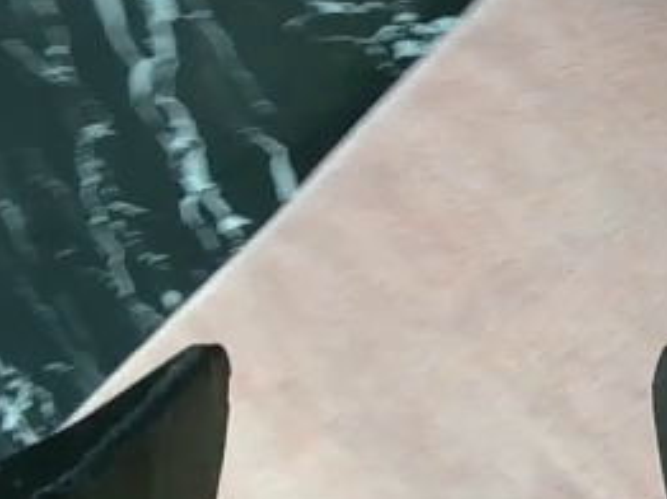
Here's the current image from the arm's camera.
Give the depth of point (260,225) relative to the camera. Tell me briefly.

Estimated at 0.406 m.

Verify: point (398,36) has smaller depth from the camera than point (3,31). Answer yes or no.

yes

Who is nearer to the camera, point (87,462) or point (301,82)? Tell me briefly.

That's point (87,462).

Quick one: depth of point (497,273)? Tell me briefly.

0.337 m.

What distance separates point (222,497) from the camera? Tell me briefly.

Depth: 0.466 m.

